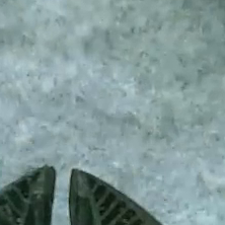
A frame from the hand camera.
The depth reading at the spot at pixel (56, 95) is 14.0 centimetres.
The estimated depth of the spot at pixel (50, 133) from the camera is 13.9 centimetres.
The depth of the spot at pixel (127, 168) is 13.8 centimetres.
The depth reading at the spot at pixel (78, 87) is 14.0 centimetres.
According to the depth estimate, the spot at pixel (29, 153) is 13.8 centimetres from the camera.
